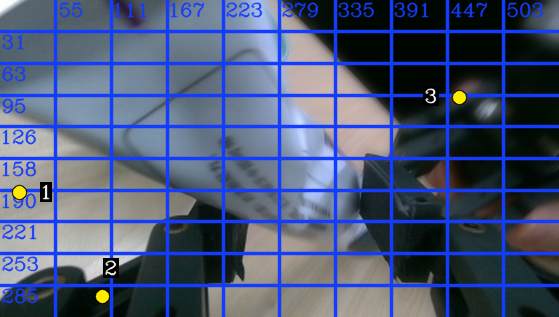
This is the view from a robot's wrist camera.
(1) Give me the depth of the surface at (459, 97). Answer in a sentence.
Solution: The distance from the camera to the surface at (459, 97) is 17.8 centimetres.
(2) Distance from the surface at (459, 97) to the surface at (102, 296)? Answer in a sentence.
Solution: Between the surface at (102, 296) and the surface at (459, 97), the distance is 20.2 centimetres.
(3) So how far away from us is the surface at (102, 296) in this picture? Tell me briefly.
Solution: The scene depth at the surface at (102, 296) is 6.1 centimetres.
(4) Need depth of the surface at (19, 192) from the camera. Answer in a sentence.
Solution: From the viewpoint of this photo, the surface at (19, 192) is 14.0 centimetres away.
